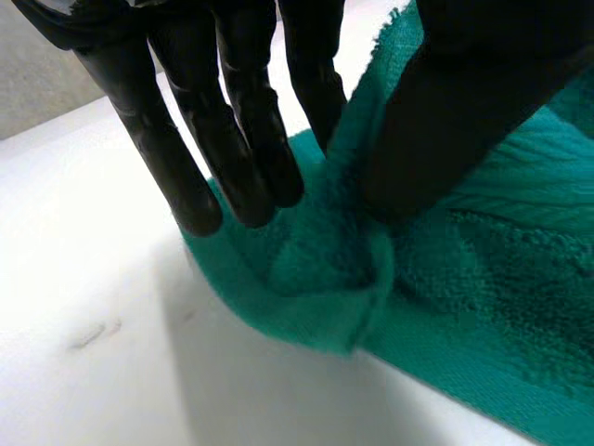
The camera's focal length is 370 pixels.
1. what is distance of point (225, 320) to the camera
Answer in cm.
16.0
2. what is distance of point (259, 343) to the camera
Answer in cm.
14.7
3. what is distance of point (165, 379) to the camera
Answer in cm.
14.4
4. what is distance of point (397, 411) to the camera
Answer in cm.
12.1
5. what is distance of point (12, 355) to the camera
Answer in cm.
17.7
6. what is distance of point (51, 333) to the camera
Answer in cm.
18.2
